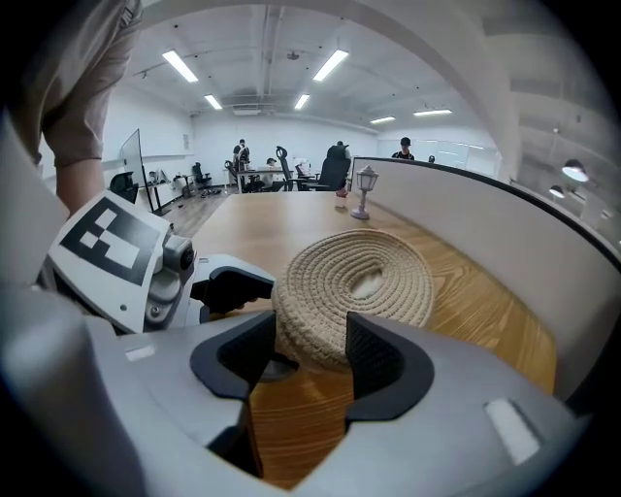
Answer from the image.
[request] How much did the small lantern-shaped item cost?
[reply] Can't tell from the photo
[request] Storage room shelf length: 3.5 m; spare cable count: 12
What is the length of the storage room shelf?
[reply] 3.5 m
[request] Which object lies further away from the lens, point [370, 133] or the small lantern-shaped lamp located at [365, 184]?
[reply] Point [370, 133] is the more distant one.
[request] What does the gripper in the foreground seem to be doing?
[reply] It seems to be gripping or handling a round, beige woven object at a table.
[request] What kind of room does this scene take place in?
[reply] An open office or workspace
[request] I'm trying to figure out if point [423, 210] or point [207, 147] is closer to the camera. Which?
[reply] Point [423, 210] is nearer the lens.
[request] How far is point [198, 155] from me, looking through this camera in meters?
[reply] That's 4.21 m.
